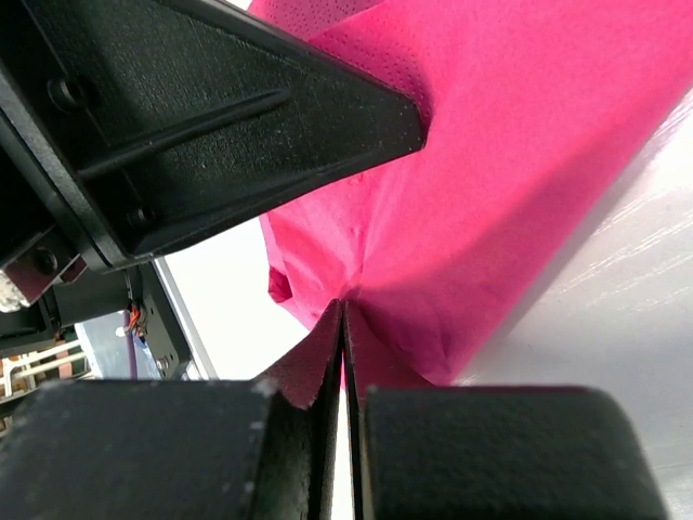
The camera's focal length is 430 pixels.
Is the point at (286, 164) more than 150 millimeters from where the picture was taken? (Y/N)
N.
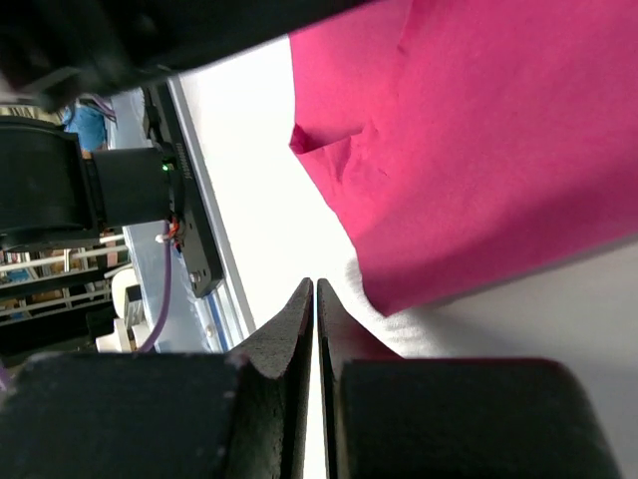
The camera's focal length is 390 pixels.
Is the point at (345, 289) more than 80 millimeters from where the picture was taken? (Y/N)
Y.
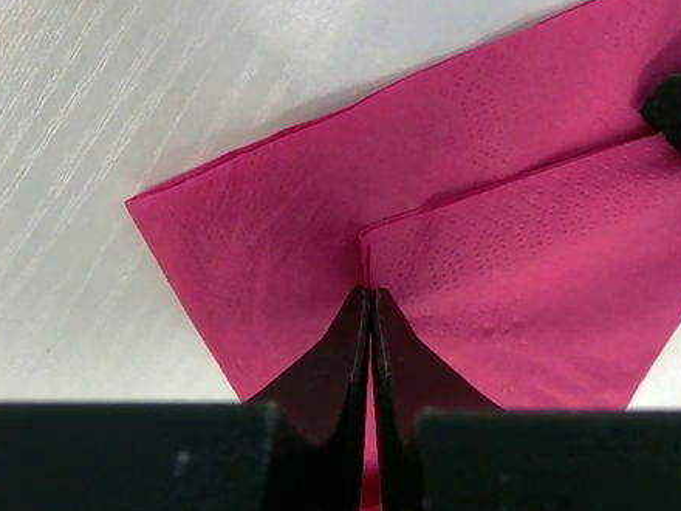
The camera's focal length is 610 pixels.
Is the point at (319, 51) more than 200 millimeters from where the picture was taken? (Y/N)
N.
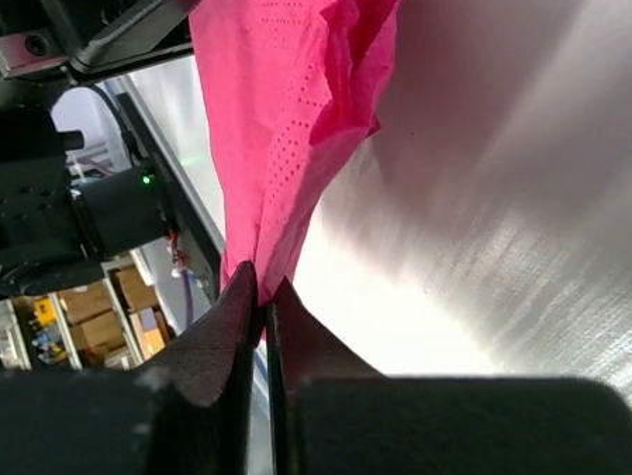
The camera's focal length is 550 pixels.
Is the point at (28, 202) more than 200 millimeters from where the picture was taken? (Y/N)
Y.
